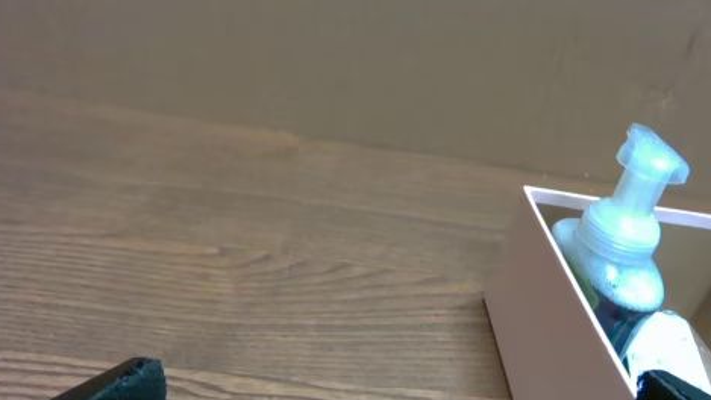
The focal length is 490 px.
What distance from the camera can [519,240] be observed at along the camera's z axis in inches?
12.68

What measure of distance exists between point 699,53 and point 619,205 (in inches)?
16.09

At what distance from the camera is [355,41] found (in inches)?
21.62

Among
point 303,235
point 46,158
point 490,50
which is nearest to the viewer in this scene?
point 303,235

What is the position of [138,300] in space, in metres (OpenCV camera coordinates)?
(-0.143, 0.067, 0.336)

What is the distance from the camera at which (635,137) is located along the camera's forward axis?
0.852 feet

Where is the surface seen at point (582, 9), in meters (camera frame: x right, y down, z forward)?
(0.247, -0.207, 0.519)

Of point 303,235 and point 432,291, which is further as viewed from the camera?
point 303,235

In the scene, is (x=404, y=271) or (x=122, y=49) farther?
(x=122, y=49)

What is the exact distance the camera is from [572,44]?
1.765 feet

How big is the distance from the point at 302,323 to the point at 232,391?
0.224ft

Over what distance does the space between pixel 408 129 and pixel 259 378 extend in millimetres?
381

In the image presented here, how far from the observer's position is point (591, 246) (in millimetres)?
267

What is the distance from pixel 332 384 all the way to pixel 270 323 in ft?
0.209

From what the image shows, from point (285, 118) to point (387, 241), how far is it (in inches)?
9.38

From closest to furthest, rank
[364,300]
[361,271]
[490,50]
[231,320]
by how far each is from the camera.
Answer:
[231,320], [364,300], [361,271], [490,50]

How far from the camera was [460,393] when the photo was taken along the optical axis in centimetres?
30.2

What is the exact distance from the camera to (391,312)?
1.176ft

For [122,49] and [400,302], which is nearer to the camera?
[400,302]

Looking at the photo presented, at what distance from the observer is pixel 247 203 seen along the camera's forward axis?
0.459 meters

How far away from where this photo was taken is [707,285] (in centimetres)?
37.1

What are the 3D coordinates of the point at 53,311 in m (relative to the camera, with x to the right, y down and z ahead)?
(-0.186, 0.069, 0.318)

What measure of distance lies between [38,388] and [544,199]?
1.052ft
